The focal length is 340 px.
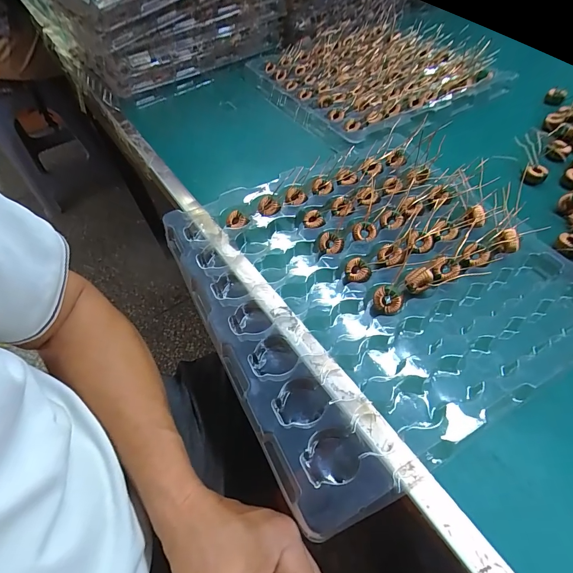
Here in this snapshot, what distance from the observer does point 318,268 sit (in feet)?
0.969

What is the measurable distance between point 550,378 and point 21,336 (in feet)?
1.292

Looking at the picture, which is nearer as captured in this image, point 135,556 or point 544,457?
point 544,457

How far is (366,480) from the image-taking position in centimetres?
19.4

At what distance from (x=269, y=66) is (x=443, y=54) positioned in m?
0.269

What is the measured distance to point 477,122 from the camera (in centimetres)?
43.9

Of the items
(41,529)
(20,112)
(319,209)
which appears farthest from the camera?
(20,112)

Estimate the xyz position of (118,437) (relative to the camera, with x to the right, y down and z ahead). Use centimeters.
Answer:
(-13.7, 12.3, 27.7)

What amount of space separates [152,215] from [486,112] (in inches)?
39.73

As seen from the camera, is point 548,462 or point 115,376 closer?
point 548,462

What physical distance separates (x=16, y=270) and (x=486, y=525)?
0.351m

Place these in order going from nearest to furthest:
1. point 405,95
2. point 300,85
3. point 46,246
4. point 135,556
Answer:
point 135,556, point 46,246, point 405,95, point 300,85

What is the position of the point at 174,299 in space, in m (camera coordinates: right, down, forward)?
(-0.393, 0.046, 1.192)

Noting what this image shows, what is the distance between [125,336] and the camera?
0.323 metres

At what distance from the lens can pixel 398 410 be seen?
0.231 m

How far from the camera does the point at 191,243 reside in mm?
321

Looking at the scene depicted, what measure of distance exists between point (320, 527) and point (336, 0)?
30.33 inches

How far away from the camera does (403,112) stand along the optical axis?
44.3 cm

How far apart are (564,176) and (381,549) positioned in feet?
2.476

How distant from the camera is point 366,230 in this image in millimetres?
317

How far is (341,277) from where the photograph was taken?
295 millimetres

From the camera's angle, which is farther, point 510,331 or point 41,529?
point 510,331

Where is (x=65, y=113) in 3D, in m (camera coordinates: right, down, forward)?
(-0.820, -0.641, 1.258)
